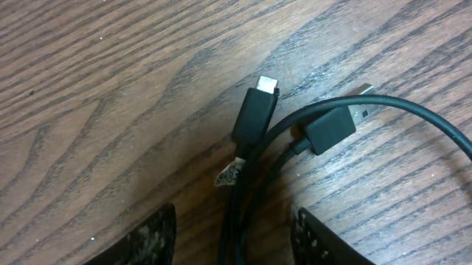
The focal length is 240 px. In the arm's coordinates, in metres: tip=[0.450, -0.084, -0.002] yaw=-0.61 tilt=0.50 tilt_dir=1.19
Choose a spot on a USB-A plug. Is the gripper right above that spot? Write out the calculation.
USB-A plug: pixel (333, 127)
Spot straight below the gripper: (234, 215)
Offset right in the image ≈ 0.038 m
Offset up in the image ≈ 0.036 m
Image right, in the arm's axes = (cos(yaw), sin(yaw)) = (cos(-0.61), sin(-0.61)) = (0.820, -0.573)
Image up, in the arm's axes = (-sin(yaw), cos(yaw)) = (0.573, 0.820)
Move = offset right × image right + offset up × image up = 0.038 × (0.820, -0.573) + 0.036 × (0.573, 0.820) = (0.052, 0.008) m
New position = tip + move = (0.450, -0.084) + (0.052, 0.008) = (0.502, -0.076) m
Distance to move = √(0.052² + 0.008²) = 0.053 m
Lined up (within 0.02 m)? 0.053 ≥ 0.02, so no
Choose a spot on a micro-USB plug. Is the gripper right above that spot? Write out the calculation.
Micro-USB plug: pixel (254, 116)
Spot straight below the gripper: (234, 215)
Offset right in the image ≈ 0.008 m
Offset up in the image ≈ 0.041 m
Image right, in the arm's axes = (cos(yaw), sin(yaw)) = (cos(-0.61), sin(-0.61)) = (0.820, -0.573)
Image up, in the arm's axes = (-sin(yaw), cos(yaw)) = (0.573, 0.820)
Move = offset right × image right + offset up × image up = 0.008 × (0.820, -0.573) + 0.041 × (0.573, 0.820) = (0.030, 0.029) m
New position = tip + move = (0.450, -0.084) + (0.030, 0.029) = (0.480, -0.055) m
Distance to move = √(0.030² + 0.029²) = 0.042 m
Lined up (within 0.02 m)? 0.042 ≥ 0.02, so no
